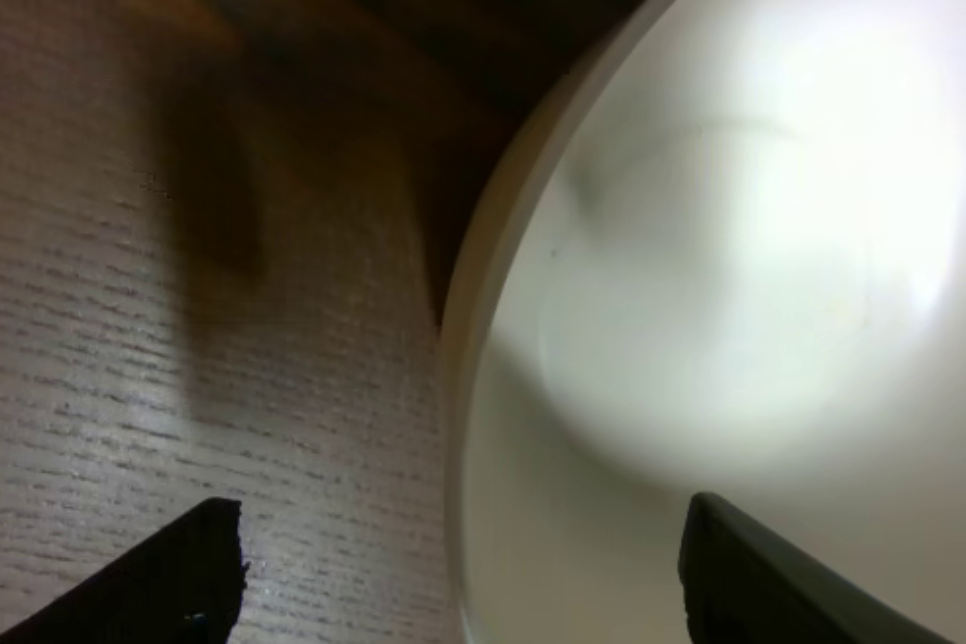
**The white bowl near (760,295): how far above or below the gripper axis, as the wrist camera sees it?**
0.1 inches up.

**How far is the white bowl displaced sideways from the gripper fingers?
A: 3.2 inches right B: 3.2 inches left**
A

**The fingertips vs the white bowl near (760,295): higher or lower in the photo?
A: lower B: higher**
A

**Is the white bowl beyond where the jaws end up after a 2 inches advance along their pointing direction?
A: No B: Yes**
B

